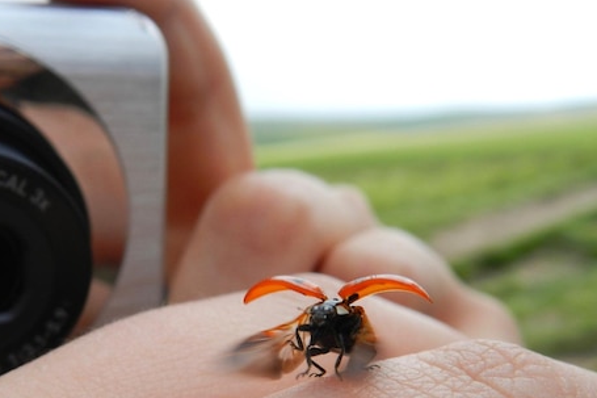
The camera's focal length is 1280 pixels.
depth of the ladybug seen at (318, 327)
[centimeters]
9.4 centimeters
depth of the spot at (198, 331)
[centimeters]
10.6 centimeters
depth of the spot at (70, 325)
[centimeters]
13.9 centimeters
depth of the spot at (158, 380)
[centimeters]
10.0 centimeters
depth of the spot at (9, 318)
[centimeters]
13.4 centimeters
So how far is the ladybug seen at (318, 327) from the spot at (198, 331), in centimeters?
1.6 centimeters
